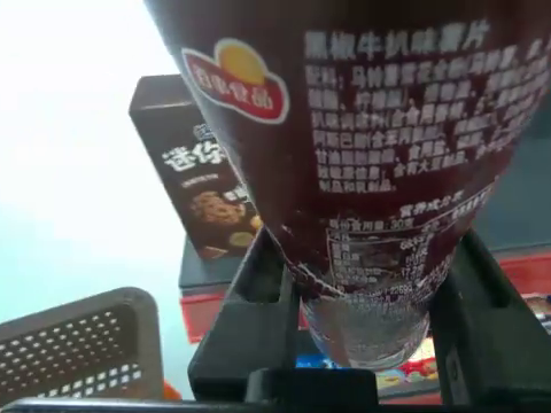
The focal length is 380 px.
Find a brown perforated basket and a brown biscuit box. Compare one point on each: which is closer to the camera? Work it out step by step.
Brown perforated basket: at (78, 350), depth ≈ 34.0 cm
Brown biscuit box: at (203, 187), depth ≈ 25.2 cm
Compare the depths: 25.2 < 34.0
Closer to the camera: brown biscuit box
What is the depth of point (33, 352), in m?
0.33
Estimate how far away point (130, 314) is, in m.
0.34
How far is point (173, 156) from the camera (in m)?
0.23
